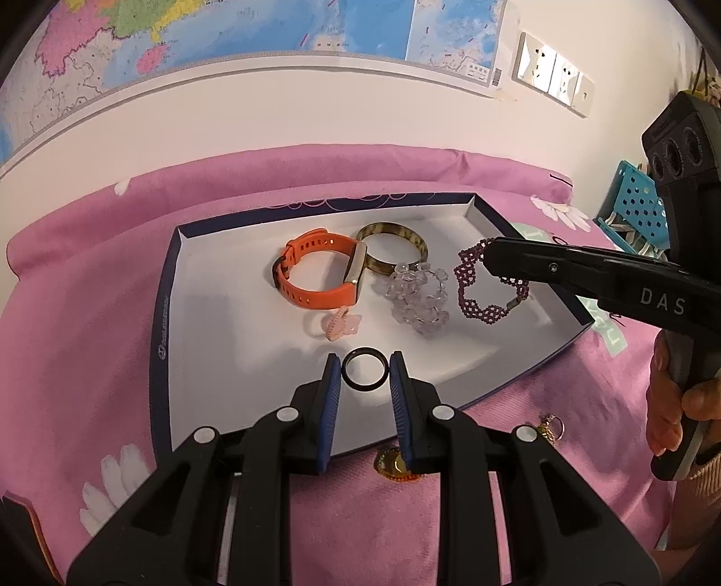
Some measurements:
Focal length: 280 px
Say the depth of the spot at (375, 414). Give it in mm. 138 millimeters
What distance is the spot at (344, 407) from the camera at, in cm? 13.9 centimeters
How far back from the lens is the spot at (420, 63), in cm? 23.7 centimeters
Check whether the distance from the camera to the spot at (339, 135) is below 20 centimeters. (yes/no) No
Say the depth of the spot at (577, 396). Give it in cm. 15.2 centimeters
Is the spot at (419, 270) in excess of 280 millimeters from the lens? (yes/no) No
